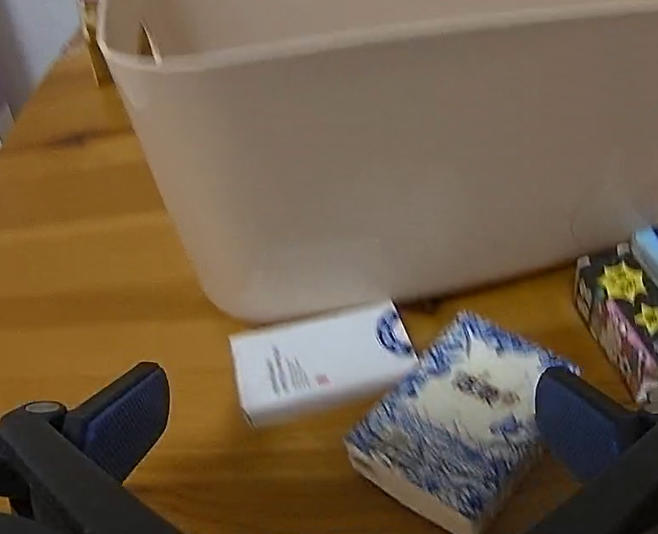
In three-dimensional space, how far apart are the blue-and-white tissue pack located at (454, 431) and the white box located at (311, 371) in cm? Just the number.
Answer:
5.4
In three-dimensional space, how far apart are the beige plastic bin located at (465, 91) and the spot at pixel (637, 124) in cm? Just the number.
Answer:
6.7
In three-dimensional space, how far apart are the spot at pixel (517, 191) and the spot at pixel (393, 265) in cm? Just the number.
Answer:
4.9
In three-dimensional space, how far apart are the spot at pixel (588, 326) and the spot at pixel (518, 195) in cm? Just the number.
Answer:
6.3
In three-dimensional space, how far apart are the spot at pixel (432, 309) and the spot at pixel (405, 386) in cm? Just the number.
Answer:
5.5
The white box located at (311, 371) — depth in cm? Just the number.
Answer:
21.0
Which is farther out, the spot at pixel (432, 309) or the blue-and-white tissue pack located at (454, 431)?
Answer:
spot at pixel (432, 309)
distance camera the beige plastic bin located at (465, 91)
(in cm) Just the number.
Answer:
16.5
